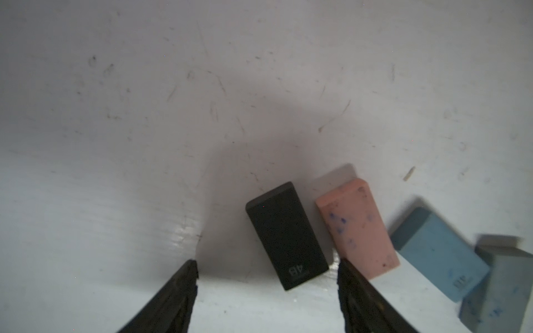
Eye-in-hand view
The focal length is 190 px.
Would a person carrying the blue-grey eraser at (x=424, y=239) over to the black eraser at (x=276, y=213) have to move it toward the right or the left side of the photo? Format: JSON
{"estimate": "left"}
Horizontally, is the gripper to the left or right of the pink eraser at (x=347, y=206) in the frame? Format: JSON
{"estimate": "left"}
